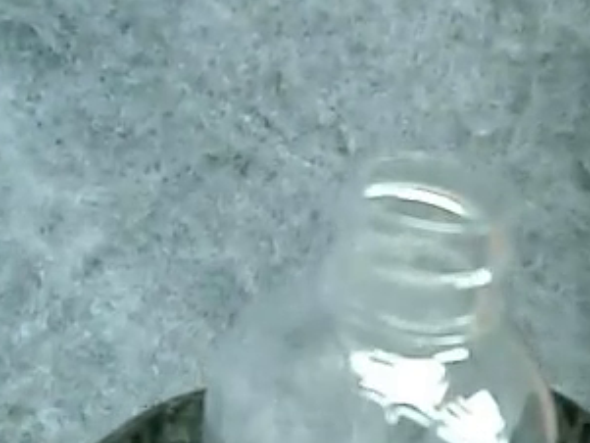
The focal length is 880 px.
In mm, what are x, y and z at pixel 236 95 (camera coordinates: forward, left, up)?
(226, 15, 32)

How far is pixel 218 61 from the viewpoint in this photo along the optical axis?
227 millimetres

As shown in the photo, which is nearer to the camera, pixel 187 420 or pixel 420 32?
pixel 187 420

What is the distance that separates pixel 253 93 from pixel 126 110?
3.2cm

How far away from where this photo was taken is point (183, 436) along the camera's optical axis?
0.117 metres

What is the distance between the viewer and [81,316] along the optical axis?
215mm

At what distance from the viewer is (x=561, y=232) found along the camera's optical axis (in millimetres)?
223

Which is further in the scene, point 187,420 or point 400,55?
point 400,55

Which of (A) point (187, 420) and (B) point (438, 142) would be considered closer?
(A) point (187, 420)

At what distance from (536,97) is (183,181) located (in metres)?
0.093

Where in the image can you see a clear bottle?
(406, 349)

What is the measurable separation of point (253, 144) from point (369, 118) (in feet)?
0.099

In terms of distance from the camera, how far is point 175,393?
0.696 feet

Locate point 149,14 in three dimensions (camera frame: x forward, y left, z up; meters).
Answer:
(0.228, 0.037, 0.052)

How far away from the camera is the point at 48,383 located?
0.695 feet

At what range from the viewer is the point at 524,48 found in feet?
0.758

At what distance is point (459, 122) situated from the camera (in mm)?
227

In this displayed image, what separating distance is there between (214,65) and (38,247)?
63 millimetres
